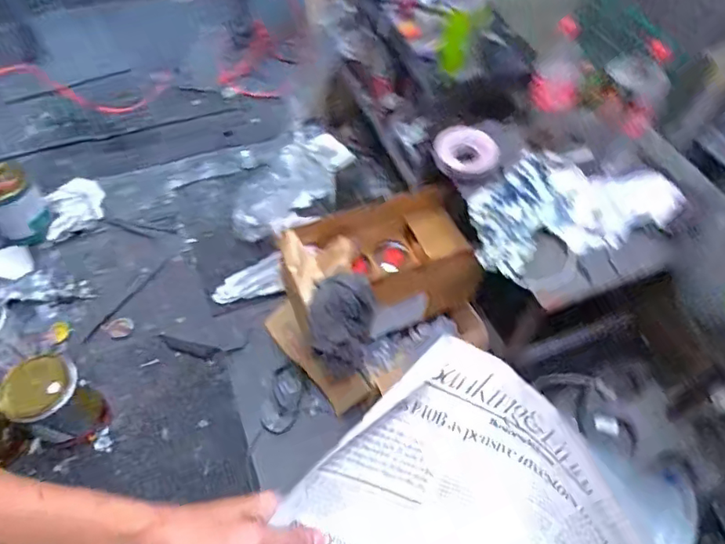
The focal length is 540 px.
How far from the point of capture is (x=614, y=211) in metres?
1.13

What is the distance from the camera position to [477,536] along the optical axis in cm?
47.8

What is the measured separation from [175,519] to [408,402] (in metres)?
0.20

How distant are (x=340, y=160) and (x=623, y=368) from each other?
1.03 meters

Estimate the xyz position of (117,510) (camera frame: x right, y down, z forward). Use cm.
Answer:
(-17.8, 17.4, 40.5)

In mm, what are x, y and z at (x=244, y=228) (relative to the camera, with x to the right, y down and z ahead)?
(-363, -134, 1687)

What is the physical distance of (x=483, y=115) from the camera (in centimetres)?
139.7

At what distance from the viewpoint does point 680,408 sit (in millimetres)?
1276

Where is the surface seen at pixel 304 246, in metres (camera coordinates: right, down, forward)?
(-0.134, -0.060, 1.274)

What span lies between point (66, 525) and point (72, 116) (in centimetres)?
192.9

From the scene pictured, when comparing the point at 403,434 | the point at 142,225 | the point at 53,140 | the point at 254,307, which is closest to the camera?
the point at 403,434

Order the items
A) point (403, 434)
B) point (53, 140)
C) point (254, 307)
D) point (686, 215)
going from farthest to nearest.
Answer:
point (53, 140) → point (254, 307) → point (686, 215) → point (403, 434)

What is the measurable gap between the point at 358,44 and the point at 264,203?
590 mm

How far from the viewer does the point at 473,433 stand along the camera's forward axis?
0.48m

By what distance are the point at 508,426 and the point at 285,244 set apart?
0.88 m

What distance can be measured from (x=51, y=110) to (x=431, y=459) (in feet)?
6.65

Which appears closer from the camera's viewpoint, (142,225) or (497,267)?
(497,267)

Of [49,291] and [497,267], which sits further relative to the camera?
[49,291]

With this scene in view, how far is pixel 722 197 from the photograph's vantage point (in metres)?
1.03

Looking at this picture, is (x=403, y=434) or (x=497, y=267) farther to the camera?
(x=497, y=267)

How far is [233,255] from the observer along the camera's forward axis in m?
1.71

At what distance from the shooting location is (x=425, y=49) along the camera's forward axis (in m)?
1.37

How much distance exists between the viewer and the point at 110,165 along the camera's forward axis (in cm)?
200.4
